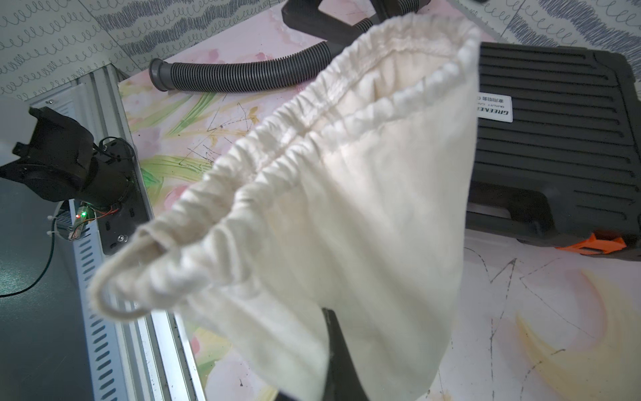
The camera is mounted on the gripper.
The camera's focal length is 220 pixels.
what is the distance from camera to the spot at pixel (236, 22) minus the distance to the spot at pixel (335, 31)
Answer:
The spot at pixel (236, 22) is farther by 456 millimetres.
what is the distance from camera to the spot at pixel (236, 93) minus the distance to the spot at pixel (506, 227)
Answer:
The spot at pixel (236, 93) is farther by 169 millimetres.
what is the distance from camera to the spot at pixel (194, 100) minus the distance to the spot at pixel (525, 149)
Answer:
The spot at pixel (194, 100) is farther by 170 millimetres.
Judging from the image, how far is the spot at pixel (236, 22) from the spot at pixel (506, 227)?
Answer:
Around 692 millimetres.
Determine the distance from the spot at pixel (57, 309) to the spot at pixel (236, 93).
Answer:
The distance is about 428 millimetres.
